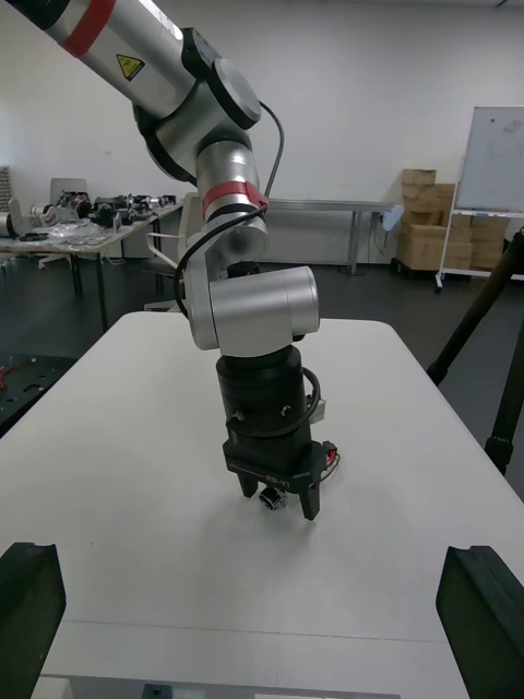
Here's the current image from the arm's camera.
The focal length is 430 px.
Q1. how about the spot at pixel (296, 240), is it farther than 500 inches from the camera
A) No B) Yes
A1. A

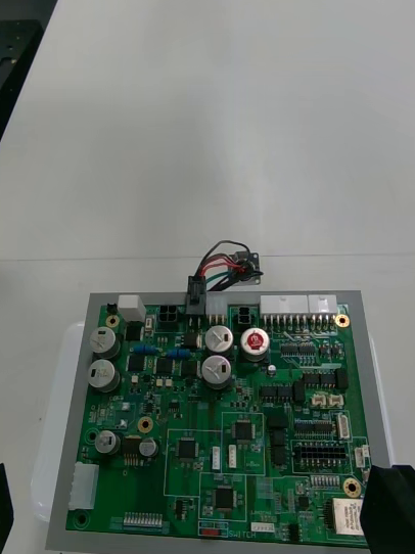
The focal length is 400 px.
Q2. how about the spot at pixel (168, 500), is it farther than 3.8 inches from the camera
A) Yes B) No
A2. A

